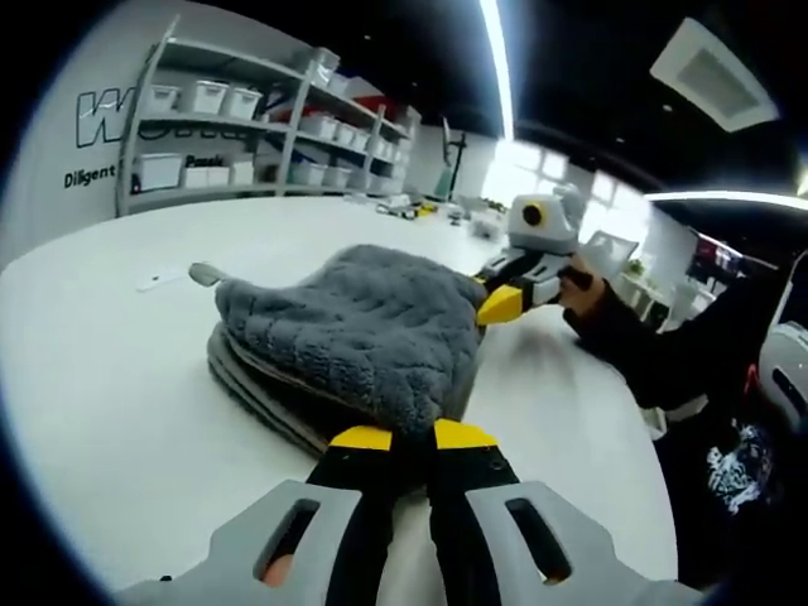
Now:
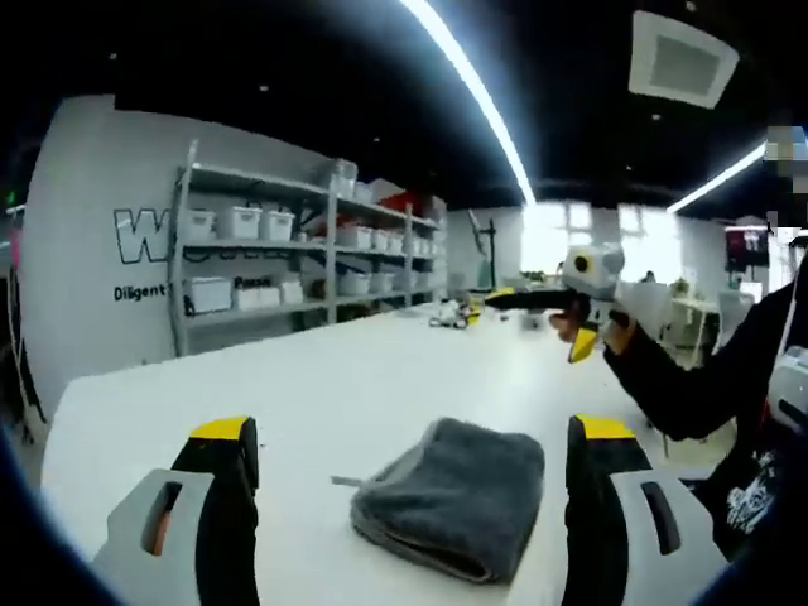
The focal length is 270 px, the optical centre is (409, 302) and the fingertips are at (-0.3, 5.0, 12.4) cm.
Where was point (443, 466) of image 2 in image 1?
[346, 285]
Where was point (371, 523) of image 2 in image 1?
[222, 339]
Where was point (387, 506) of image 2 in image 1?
[247, 308]
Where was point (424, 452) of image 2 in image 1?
[325, 272]
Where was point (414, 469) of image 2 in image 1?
[305, 285]
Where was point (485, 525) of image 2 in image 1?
[387, 353]
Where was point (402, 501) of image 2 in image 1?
[269, 305]
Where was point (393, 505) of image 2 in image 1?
[255, 309]
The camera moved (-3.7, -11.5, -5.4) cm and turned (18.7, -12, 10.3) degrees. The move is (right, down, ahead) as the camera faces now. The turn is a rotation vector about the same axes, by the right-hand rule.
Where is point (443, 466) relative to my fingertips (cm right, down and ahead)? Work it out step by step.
In image 1: (346, 285)
Lens distortion: too large to triangulate
Depth by eye ≈ 24.1 cm
Right of the camera ≈ 3.6 cm
Down from the camera ≈ 17.0 cm
From the fingertips = (right, down, depth) - fingertips = (3.6, 17.0, 24.1) - (-0.3, 5.0, 12.4) = (3.9, 12.0, 11.7) cm
Would the fingertips close on that exact spot? no
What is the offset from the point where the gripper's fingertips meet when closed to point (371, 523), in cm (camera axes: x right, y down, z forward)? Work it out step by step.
In image 1: (222, 339)
Lens distortion: too large to triangulate
Depth by eye ≈ 18.5 cm
Right of the camera ≈ -3.5 cm
Down from the camera ≈ 20.4 cm
From the fingertips = (right, down, depth) - fingertips = (-3.5, 20.4, 18.5) - (-0.3, 5.0, 12.4) = (-3.2, 15.4, 6.1) cm
Would the fingertips close on that exact spot? no
